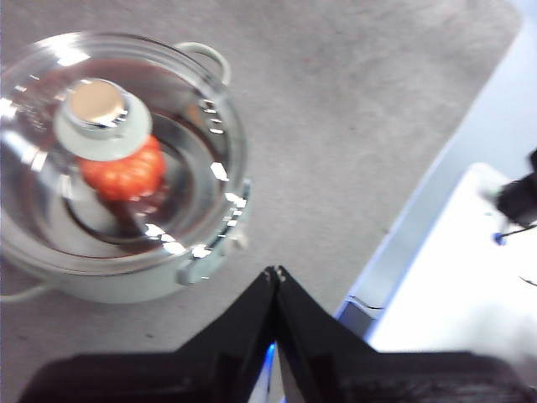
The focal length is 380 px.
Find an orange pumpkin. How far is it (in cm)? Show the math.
Pixel: (127, 174)
Edge pixels: (91, 185), (164, 161)
Size in pixels = √((164 − 91)² + (185 − 161)²) = 77 px
True size ≈ 7.6 cm
Distance = focal length × true size / size in pixels = 380 × 7.6 / 77 = 37.5 cm
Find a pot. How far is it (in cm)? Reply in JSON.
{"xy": [135, 278], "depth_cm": 31.6}
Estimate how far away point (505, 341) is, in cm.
47.8
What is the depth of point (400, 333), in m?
0.46
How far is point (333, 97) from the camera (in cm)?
59.0
